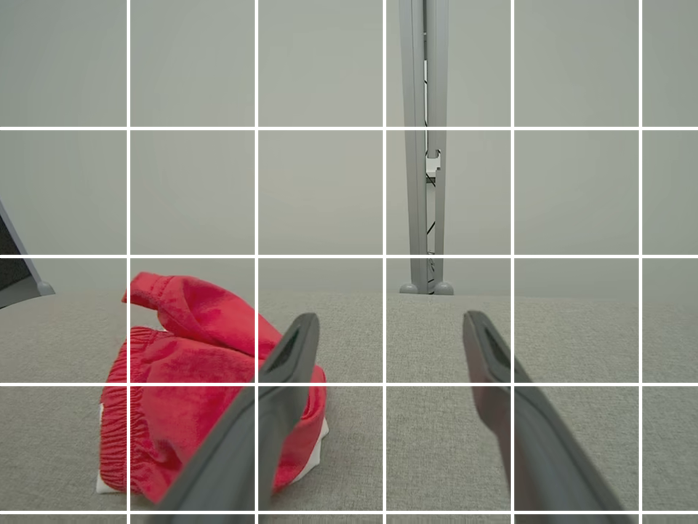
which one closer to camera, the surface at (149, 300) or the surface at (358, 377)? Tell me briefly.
The nearer one is the surface at (149, 300).

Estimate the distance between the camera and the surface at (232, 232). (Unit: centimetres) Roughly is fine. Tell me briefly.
80 centimeters.

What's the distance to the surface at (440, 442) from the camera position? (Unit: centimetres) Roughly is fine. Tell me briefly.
It's about 22 centimeters away.

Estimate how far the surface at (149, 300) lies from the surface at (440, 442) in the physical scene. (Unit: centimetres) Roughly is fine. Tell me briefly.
About 20 centimeters.

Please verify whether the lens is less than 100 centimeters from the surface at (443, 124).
yes

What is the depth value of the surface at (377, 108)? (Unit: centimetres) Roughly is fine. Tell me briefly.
I'd estimate 63 centimeters.

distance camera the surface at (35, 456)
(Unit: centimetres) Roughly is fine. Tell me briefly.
About 26 centimeters.

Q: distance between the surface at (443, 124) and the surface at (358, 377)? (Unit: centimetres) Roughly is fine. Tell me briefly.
About 49 centimeters.

